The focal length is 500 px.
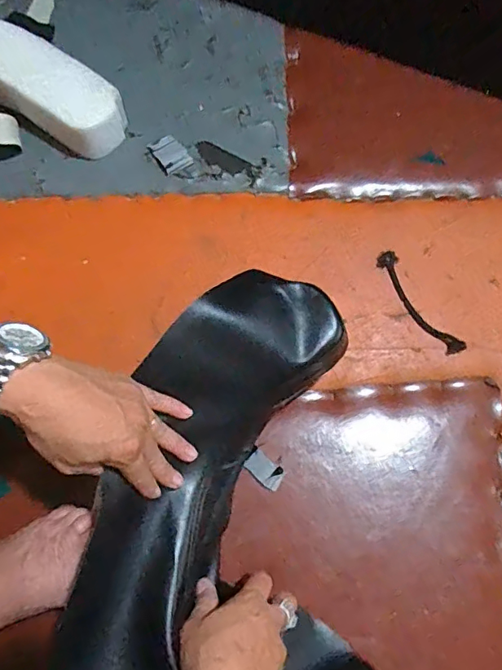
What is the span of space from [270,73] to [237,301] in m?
0.41

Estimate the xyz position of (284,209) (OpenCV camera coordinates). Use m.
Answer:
(0.045, -0.167, 0.666)

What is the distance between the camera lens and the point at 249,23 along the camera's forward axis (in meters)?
0.75

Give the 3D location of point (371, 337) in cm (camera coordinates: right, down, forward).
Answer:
(14.7, 0.2, 60.7)

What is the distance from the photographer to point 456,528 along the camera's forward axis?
1.805 ft

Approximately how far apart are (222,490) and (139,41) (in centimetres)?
66.1

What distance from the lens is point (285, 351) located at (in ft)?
1.62

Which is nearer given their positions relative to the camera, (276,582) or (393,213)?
(276,582)

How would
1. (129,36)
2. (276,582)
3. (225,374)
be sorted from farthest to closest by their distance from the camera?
(129,36) → (276,582) → (225,374)

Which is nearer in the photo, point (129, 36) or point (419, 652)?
point (419, 652)

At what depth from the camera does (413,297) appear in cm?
62.2

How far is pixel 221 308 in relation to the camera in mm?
476

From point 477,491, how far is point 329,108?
0.55 meters

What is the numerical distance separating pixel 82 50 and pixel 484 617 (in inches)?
36.22

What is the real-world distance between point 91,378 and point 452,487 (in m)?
0.42

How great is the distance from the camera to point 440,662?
50.5 cm

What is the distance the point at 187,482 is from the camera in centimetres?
48.8

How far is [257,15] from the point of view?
76.7 cm

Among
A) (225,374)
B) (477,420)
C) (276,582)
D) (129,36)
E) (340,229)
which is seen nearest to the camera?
(225,374)

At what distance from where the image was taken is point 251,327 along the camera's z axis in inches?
19.04

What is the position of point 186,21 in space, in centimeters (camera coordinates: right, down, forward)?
(-9.7, -46.9, 74.4)

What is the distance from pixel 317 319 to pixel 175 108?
40.5cm

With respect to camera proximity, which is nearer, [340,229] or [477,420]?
[477,420]
